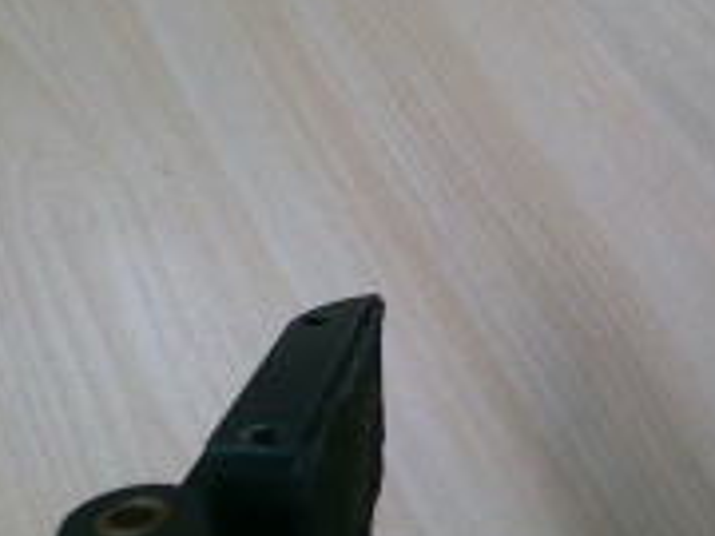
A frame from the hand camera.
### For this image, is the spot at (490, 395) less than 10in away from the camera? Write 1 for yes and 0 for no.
1

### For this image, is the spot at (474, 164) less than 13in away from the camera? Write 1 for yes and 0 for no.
1

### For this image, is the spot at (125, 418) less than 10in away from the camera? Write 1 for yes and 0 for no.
1

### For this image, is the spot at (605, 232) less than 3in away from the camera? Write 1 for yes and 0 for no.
0

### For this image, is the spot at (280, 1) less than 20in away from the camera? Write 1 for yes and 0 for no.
1

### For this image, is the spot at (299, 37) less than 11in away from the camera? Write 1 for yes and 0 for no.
1

